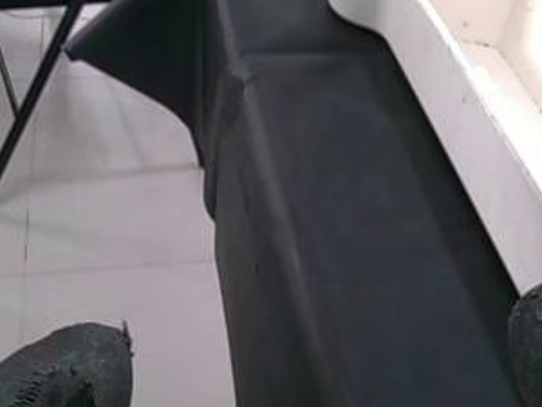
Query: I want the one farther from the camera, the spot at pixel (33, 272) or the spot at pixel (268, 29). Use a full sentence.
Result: Of the spot at pixel (33, 272) and the spot at pixel (268, 29), the one sitting further away is the spot at pixel (33, 272).
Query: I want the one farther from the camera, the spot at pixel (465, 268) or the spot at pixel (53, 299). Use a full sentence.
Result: Of the spot at pixel (465, 268) and the spot at pixel (53, 299), the one sitting further away is the spot at pixel (53, 299).
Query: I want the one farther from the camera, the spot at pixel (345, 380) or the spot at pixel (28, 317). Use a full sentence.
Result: Of the spot at pixel (345, 380) and the spot at pixel (28, 317), the one sitting further away is the spot at pixel (28, 317).
